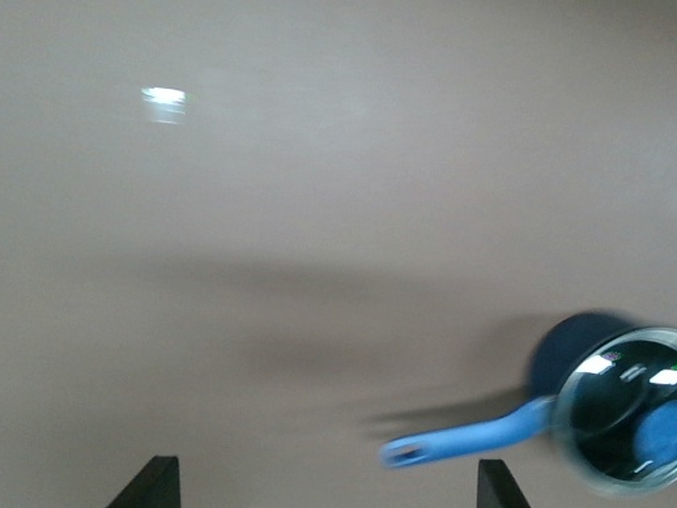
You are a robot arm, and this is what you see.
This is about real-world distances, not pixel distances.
**What is the distance between pixel (x=311, y=122) and pixel (x=13, y=325), measured point to point?**
13.7 inches

**What's the distance to pixel (x=311, y=122) from the camera position?**
19.2 inches

**Give the depth of pixel (x=37, y=365) relative to the camera.**
19.9 inches

**Please report the distance between the lens and pixel (x=313, y=492).**
21.8 inches

**I'm wondering how far pixel (x=313, y=492) is from pixel (x=348, y=220).**
12.0 inches

**How long would a straight line from pixel (x=621, y=315) to pixel (x=596, y=156) be?**
7.1 inches

